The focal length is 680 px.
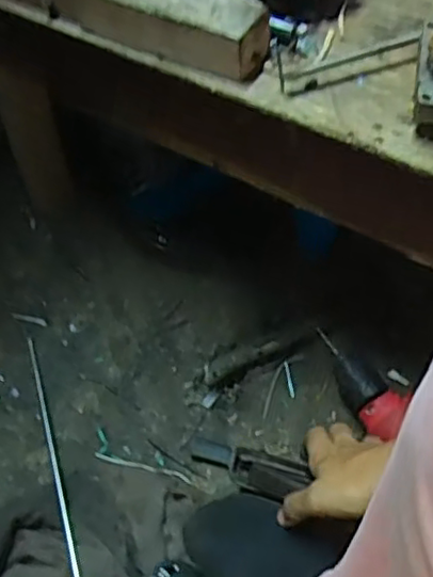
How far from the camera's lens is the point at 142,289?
2.433 ft

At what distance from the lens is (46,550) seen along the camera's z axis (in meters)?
0.577

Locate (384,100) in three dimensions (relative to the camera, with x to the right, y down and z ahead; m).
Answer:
(0.107, -0.119, 0.434)

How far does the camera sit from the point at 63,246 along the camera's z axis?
2.533 ft

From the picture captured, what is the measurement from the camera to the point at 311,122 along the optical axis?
42.5 centimetres

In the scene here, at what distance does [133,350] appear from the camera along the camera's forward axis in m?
0.712

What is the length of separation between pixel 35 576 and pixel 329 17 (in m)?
0.490

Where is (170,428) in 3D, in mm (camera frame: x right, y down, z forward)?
(-46, 137, 665)

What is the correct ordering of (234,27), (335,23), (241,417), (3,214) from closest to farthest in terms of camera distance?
(234,27) < (335,23) < (241,417) < (3,214)

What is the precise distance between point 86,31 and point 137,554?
0.421m

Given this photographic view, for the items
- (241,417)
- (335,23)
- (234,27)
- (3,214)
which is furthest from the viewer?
(3,214)

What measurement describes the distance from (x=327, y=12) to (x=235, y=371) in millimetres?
352

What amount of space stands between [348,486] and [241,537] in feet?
0.305

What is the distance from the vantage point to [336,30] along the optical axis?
46.6cm

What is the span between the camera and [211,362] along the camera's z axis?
68.5cm

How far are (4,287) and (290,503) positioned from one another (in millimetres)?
416

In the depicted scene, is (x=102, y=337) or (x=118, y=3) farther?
(x=102, y=337)

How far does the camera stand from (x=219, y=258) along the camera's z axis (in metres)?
0.744

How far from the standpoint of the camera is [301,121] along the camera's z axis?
42.7cm

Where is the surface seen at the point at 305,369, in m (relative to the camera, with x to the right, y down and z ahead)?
(0.091, 0.083, 0.693)

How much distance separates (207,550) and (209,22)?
0.362 meters

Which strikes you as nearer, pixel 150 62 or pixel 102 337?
pixel 150 62
